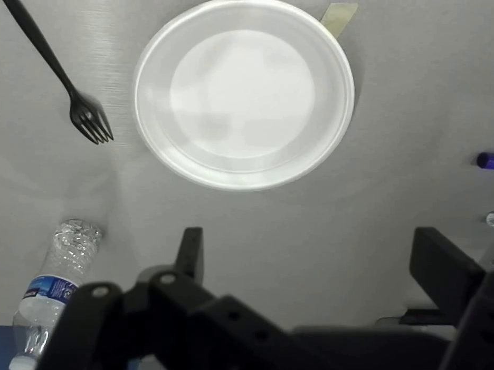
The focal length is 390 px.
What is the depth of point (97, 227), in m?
0.560
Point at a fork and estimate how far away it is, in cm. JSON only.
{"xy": [87, 112], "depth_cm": 42.1}
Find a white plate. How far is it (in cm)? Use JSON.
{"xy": [244, 85], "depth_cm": 39.8}
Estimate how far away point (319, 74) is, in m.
0.381
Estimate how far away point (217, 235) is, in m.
0.566
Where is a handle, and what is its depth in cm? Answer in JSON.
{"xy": [40, 41], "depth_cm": 37.7}
